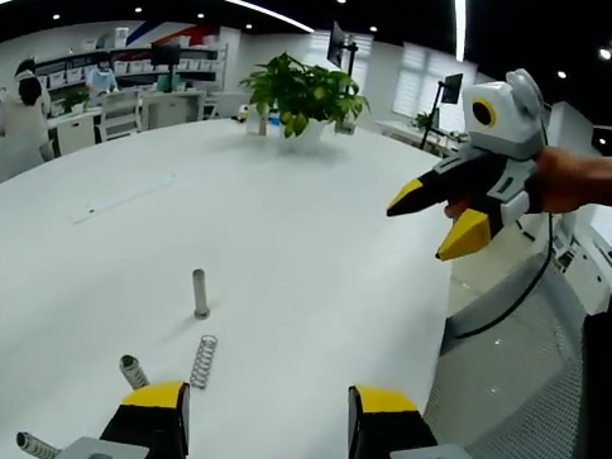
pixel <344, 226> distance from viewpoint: 48 cm
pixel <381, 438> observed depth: 6 cm
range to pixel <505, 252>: 281 cm
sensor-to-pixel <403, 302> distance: 33 cm
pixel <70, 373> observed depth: 15 cm
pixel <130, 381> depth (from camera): 14 cm
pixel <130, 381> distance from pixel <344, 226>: 41 cm
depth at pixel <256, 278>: 32 cm
